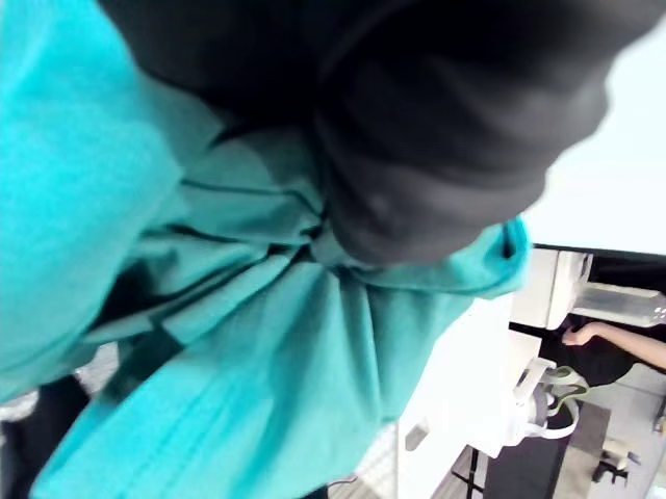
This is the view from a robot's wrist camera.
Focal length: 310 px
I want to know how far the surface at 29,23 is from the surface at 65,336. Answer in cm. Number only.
8.4
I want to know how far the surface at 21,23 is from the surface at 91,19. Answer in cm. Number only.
1.5
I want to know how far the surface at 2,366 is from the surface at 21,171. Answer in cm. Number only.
5.6
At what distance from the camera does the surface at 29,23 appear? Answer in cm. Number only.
6.9
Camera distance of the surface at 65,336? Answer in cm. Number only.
9.8
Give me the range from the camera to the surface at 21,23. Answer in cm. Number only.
6.7
